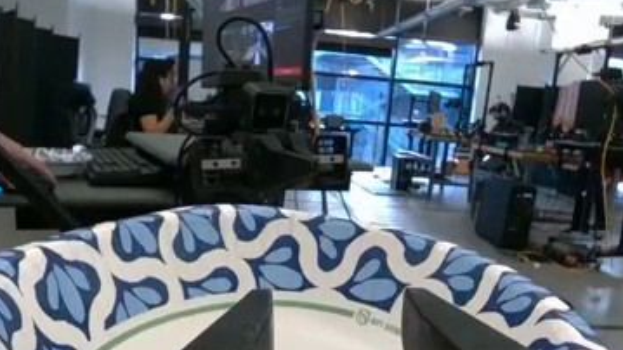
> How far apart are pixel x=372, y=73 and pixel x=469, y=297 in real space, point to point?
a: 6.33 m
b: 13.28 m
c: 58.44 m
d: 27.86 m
a
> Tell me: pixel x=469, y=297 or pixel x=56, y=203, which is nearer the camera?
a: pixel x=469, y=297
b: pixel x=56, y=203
a
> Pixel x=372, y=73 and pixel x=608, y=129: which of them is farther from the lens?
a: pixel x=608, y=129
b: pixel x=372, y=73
b
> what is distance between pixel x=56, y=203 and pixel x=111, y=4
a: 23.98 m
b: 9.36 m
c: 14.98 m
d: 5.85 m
d
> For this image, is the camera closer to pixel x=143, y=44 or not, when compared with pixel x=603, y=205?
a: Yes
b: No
b
